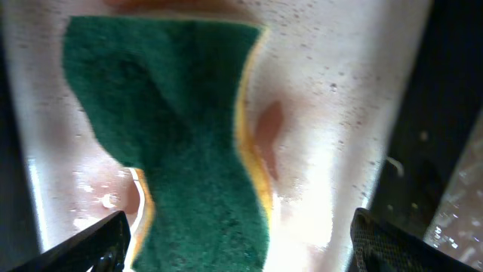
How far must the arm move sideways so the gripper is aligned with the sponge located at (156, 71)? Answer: Left: 2.9 cm
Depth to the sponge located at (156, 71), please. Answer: 8.5 cm
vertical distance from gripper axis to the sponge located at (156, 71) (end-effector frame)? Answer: Up: 5.5 cm
